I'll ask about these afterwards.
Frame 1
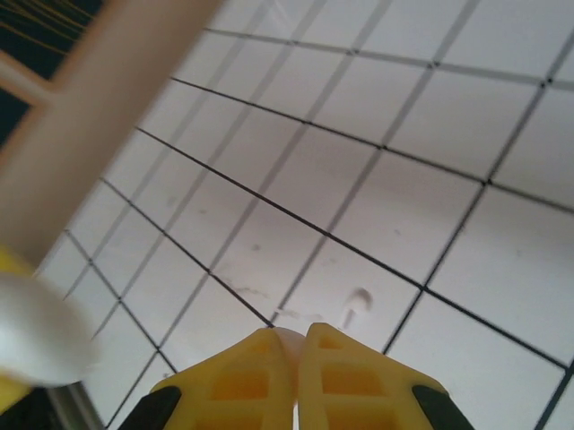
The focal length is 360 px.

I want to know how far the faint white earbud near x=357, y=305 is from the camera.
about 11.7 in

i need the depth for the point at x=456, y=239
about 11.0 in

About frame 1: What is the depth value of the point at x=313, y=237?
about 13.5 in

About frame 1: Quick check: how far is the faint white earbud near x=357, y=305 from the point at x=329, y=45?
about 12.5 in

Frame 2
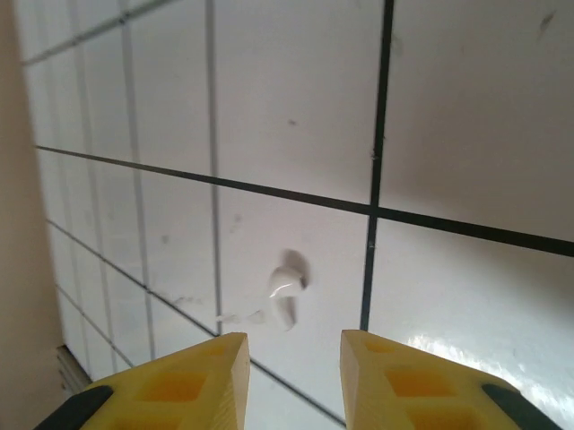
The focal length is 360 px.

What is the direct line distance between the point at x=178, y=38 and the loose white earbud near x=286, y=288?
about 5.9 in

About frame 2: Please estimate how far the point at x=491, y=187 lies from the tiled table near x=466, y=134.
about 0.7 in

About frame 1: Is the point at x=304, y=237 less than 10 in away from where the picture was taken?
nope

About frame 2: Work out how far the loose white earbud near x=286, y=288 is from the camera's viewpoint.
about 6.6 in

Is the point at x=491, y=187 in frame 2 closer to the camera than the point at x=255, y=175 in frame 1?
yep

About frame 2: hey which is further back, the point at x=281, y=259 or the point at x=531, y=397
the point at x=281, y=259

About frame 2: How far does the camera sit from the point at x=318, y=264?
about 6.1 in

